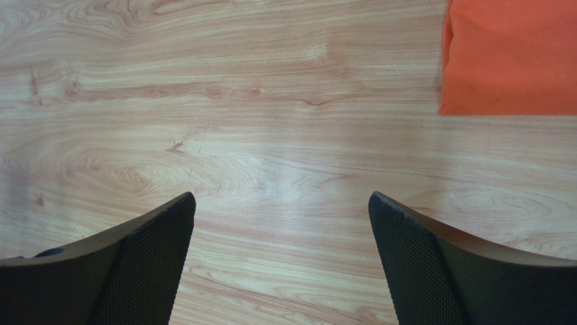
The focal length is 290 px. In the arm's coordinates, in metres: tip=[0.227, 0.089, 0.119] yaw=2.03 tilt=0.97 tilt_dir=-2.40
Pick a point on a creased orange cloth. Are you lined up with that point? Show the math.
Creased orange cloth: pixel (510, 39)
Spot straight below the gripper: (332, 185)
Gap right in the picture: about 0.122 m
Gap up in the picture: about 0.098 m
Picture right, in the arm's axes = (cos(yaw), sin(yaw)) = (cos(2.03), sin(2.03)) = (-0.443, 0.896)
Picture up, in the arm's axes = (-sin(yaw), cos(yaw)) = (-0.896, -0.443)
Move = gap right * picture right + gap up * picture up = 0.122 * (-0.443, 0.896) + 0.098 * (-0.896, -0.443) = (-0.142, 0.066) m
New position = tip + move = (0.227, 0.089) + (-0.142, 0.066) = (0.085, 0.155) m
Distance to move = sqrt((-0.142)^2 + 0.066^2) = 0.157 m
Lined up (within 0.02 m)? 0.157 >= 0.02, so no
